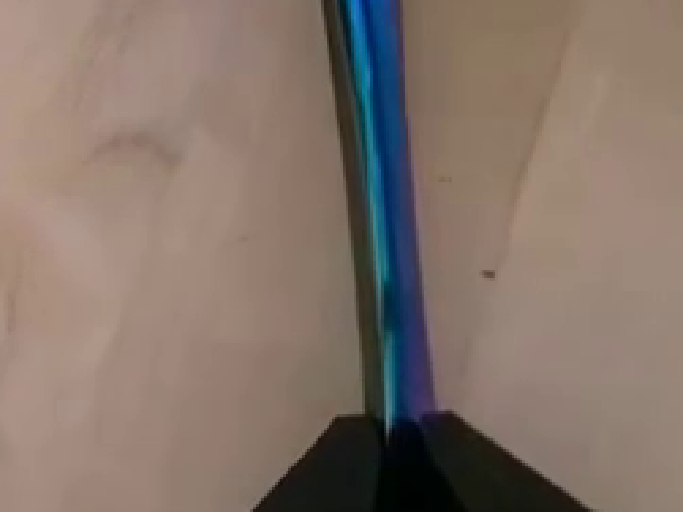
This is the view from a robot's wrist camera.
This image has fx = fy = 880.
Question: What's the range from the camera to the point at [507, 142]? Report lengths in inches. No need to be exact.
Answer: The camera is 5 inches from the point at [507, 142].

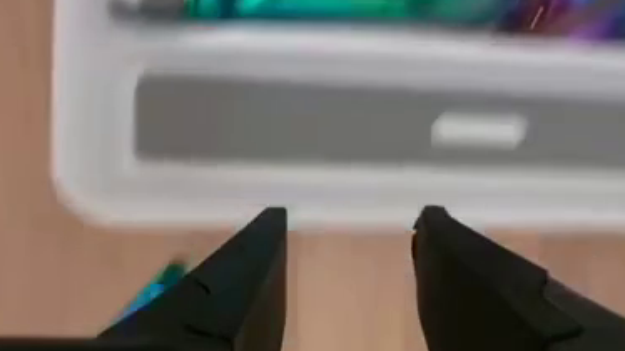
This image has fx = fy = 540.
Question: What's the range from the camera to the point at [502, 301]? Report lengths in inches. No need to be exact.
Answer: The camera is 3 inches from the point at [502, 301].

